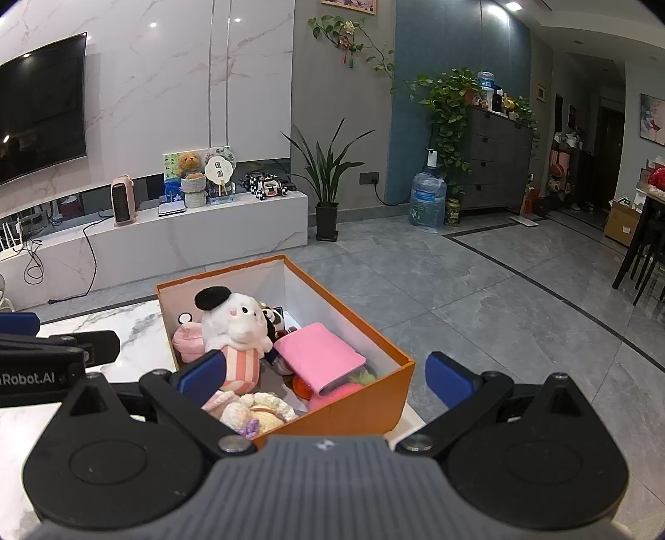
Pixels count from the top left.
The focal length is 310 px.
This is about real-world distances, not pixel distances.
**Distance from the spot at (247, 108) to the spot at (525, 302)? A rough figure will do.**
184 cm

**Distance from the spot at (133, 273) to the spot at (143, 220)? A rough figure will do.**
28 cm

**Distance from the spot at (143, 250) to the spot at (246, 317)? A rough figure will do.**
137 cm

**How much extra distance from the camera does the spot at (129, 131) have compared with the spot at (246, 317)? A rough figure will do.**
97 cm

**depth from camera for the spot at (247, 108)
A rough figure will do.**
156 cm

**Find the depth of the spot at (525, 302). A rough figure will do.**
136 cm

